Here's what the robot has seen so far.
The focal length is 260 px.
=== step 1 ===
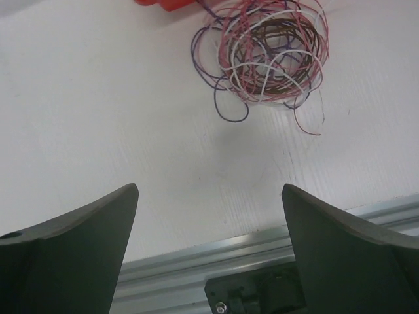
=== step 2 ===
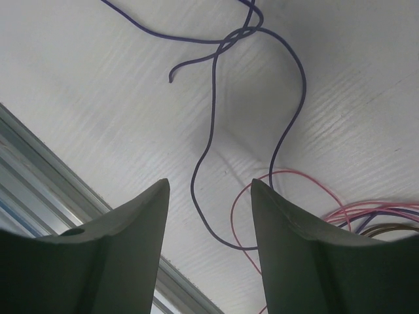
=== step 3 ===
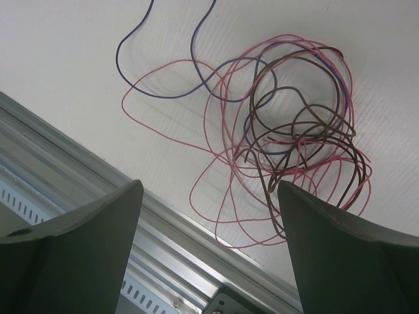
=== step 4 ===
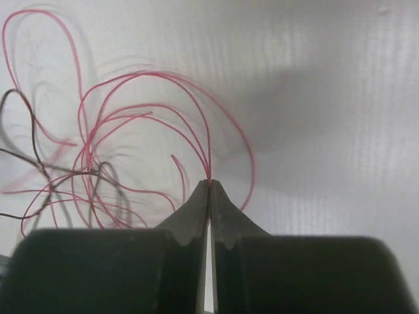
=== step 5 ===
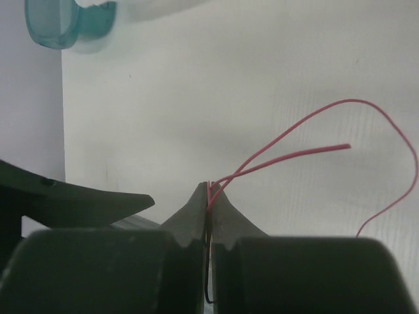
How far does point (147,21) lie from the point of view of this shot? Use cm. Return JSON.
{"result_cm": 44.7}

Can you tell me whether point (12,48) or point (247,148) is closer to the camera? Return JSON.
{"result": "point (247,148)"}

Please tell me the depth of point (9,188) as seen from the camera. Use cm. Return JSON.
{"result_cm": 15.4}

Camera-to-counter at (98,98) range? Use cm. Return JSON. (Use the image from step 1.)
{"result_cm": 32.5}

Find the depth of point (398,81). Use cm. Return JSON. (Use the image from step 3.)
{"result_cm": 19.3}

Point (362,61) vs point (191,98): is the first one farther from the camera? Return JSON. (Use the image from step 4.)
{"result": false}

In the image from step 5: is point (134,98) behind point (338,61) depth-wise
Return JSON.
{"result": true}

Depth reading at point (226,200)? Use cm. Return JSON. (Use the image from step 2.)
{"result_cm": 18.6}

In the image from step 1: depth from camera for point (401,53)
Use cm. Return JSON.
{"result_cm": 26.5}

